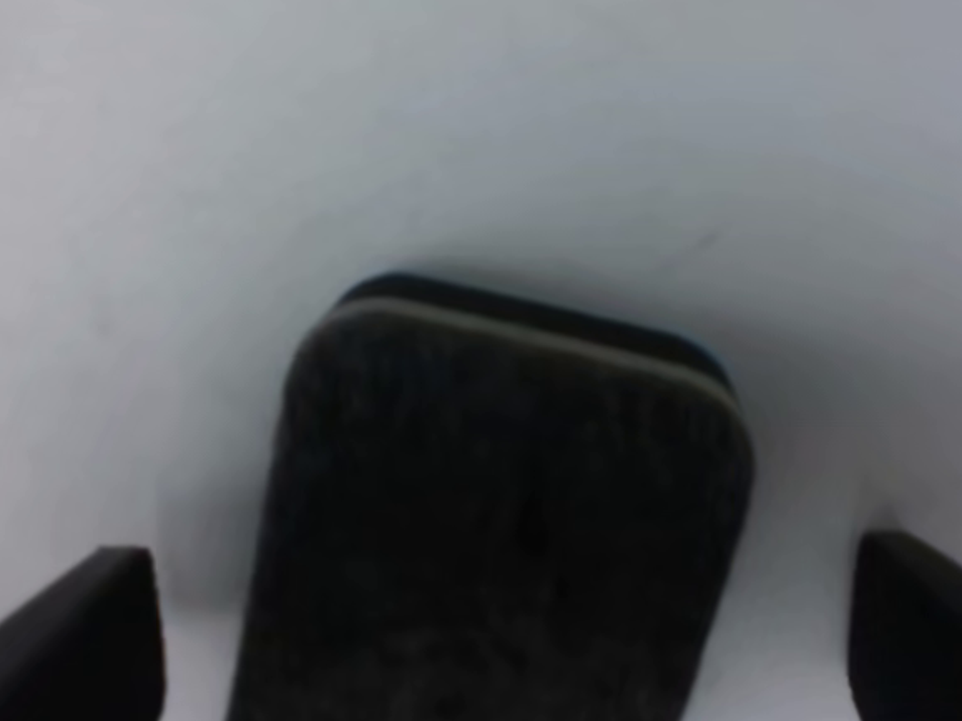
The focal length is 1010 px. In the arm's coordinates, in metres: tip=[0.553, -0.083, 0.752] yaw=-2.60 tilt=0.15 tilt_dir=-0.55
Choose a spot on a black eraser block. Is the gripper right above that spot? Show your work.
Black eraser block: pixel (500, 512)
Going straight down, the gripper lands at: (500, 586)
Offset right in the image ≈ 0.000 m
Offset up in the image ≈ 0.012 m
Image right, in the arm's axes = (cos(yaw), sin(yaw)) = (cos(-2.60), sin(-2.60)) = (-0.857, -0.516)
Image up, in the arm's axes = (-sin(yaw), cos(yaw)) = (0.516, -0.857)
Move = offset right × image right + offset up × image up = 0.000 × (-0.857, -0.516) + 0.012 × (0.516, -0.857) = (0.006, -0.010) m
Target = tip + move = (0.553, -0.083) + (0.006, -0.010) = (0.559, -0.093) m
Distance to move = √(0.006² + (-0.010)²) = 0.012 m
Lined up (within 0.02 m)? 0.012 < 0.02, so yes
